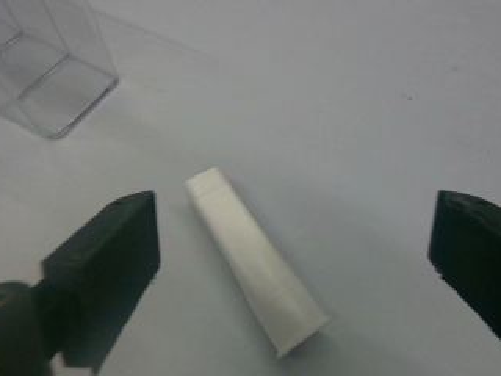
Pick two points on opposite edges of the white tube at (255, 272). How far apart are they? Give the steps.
Physical size ≈ 8.8 cm
Endpoints: (186, 181), (304, 337)
Size in the image = √((304 - 186)² + (337 - 181)²) = 196 px
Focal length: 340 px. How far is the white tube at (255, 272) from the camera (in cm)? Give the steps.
Depth = focal length · physical size / size in the image = 340 · 8.8 / 196 = 15.3 cm
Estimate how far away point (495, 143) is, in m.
0.212
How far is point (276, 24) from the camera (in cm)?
25.5
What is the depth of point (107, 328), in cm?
7.2
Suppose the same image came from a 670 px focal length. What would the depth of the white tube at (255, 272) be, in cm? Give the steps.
Depth = focal length · physical size / size in the image = 670 · 8.8 / 196 = 30.1 cm
